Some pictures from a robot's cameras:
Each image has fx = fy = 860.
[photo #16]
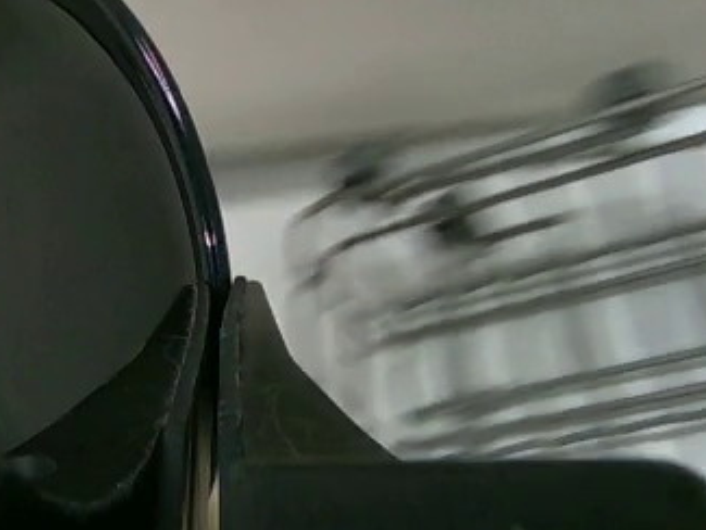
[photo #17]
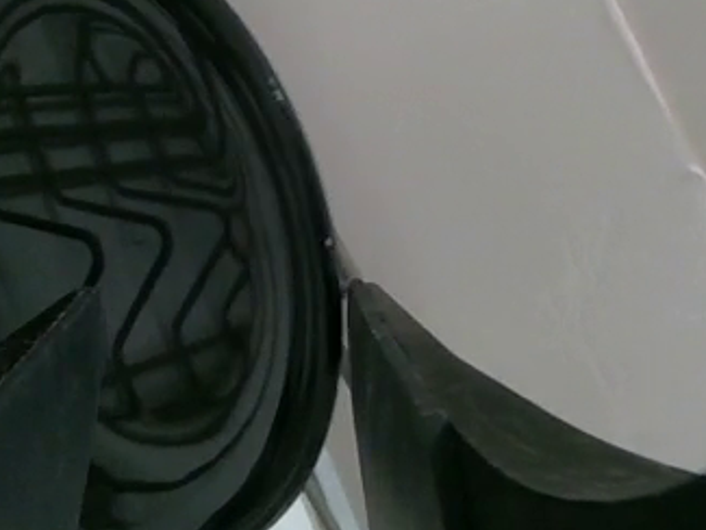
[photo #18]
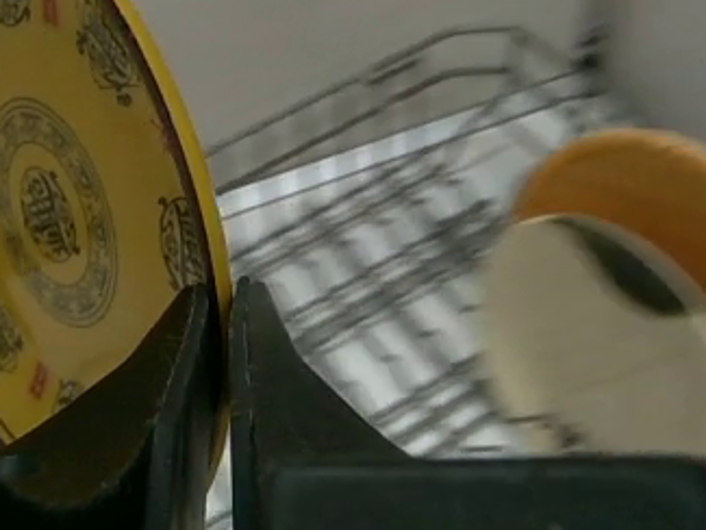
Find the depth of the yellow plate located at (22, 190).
Approx. 19.5 cm
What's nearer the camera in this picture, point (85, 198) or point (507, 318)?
Point (85, 198)
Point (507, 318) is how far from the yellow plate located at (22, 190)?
Approx. 30.1 cm
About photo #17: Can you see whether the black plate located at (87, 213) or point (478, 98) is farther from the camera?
Point (478, 98)
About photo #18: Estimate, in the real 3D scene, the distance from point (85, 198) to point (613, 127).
Approx. 50.1 cm
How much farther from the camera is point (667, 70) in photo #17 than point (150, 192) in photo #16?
9.3 cm
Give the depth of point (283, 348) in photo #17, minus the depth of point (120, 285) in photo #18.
-2.6 cm
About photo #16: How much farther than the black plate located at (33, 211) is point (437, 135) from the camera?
Approx. 31.9 cm
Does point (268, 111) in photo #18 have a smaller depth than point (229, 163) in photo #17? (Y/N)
N
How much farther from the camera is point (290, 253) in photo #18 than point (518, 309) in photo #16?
12.3 cm
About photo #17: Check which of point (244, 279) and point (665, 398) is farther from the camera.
Point (665, 398)
